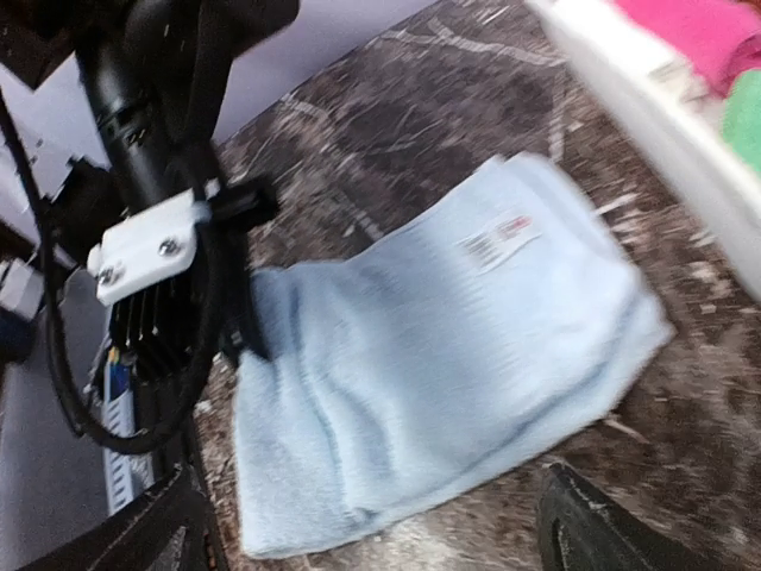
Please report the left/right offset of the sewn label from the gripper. 69mm right, more or less.
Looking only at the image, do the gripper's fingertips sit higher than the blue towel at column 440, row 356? No.
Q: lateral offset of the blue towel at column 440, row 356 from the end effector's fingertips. About 36mm right.
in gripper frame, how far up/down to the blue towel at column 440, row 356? The gripper should go 33mm down.
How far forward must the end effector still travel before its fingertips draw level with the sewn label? 150mm ahead.
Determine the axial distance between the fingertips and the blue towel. Something like 108mm.
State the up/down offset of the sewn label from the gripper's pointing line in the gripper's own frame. Offset is 11mm up.
